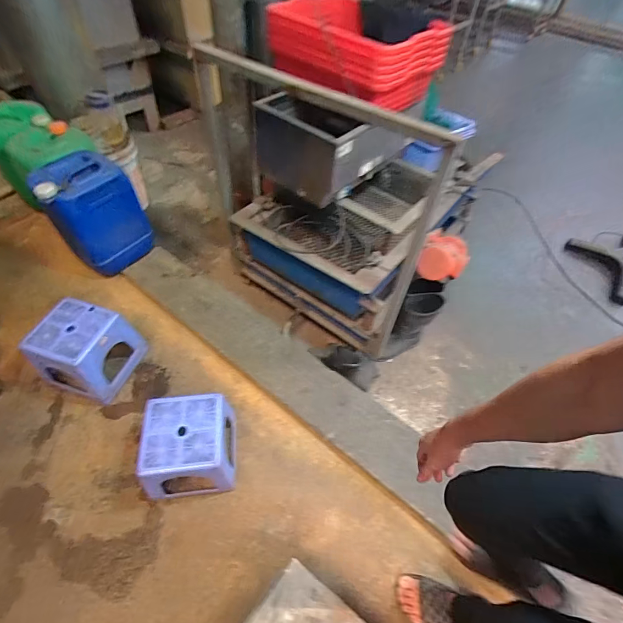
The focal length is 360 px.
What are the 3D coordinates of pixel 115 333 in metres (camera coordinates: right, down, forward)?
(-0.651, 0.074, 1.193)

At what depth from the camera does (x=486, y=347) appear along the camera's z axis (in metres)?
1.665

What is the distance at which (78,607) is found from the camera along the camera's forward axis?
3.096ft

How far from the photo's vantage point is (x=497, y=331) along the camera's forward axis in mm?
1708

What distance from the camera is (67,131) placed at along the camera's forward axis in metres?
1.519

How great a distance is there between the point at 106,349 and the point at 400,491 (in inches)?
40.78

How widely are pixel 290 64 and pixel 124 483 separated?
1409 mm

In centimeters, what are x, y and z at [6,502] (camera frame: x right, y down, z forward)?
(-90.7, 57.0, 107.2)

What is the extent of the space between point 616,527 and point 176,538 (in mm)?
1036

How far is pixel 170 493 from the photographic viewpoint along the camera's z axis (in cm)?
107.6

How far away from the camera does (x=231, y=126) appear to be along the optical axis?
4.874 ft

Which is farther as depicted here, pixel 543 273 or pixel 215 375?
pixel 543 273

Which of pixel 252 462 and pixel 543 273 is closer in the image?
pixel 252 462

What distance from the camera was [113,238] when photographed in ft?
4.922

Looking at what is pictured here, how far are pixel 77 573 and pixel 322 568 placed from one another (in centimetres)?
67.0

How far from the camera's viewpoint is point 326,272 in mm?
1265

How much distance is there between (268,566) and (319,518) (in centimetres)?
18.6

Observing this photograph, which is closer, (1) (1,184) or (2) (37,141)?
(2) (37,141)

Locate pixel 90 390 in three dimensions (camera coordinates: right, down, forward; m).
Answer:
(-0.738, 0.263, 1.201)

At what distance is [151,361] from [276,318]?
0.599 m

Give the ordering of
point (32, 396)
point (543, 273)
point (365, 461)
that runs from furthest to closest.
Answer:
point (543, 273)
point (32, 396)
point (365, 461)

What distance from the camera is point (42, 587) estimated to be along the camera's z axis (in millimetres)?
964

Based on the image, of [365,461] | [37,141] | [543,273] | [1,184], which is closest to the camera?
[365,461]
